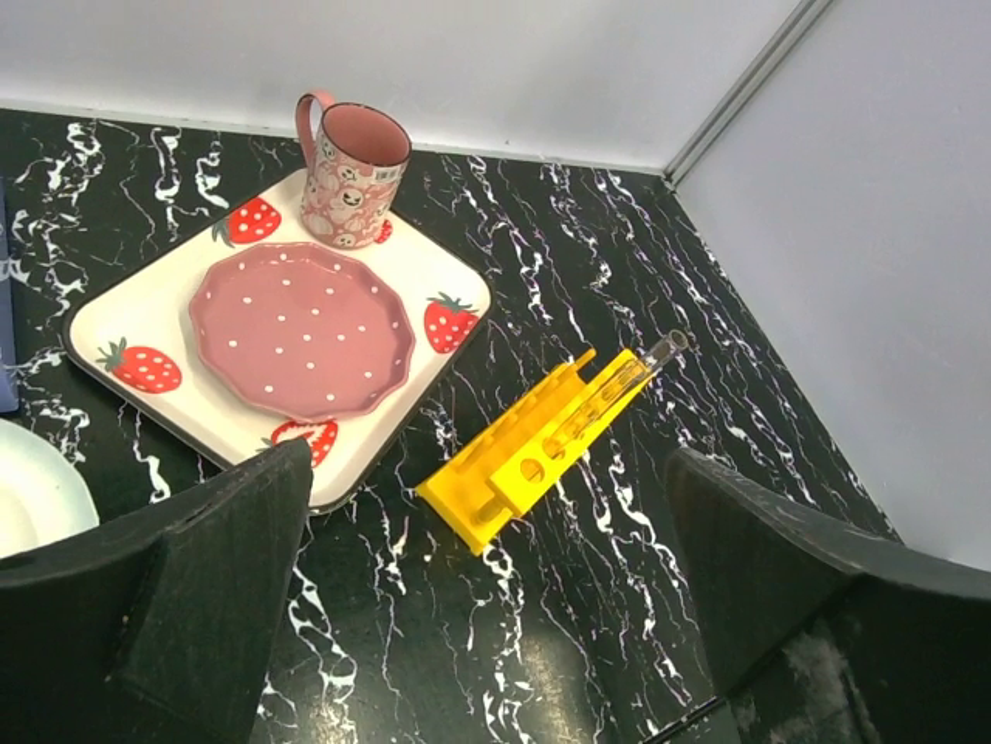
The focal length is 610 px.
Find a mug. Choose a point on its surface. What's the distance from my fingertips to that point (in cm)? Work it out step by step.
Where the fingertips would meet: pixel (489, 456), depth ≈ 14.9 cm
Mug: pixel (360, 151), depth ≈ 57.2 cm
Forward = object depth − fingertip depth = 57.2 − 14.9 = 42.3 cm
Right of the fingertips ≈ -12.9 cm
Down from the fingertips ≈ -23.5 cm
Total distance = √(forward² + right² + down²) = √(42.3² + (-12.9)² + (-23.5)²) = 50.1 cm
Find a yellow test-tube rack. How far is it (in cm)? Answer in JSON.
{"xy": [493, 481], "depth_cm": 46.0}
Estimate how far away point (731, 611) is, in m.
0.108
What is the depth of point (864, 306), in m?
0.850
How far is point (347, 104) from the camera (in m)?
0.575
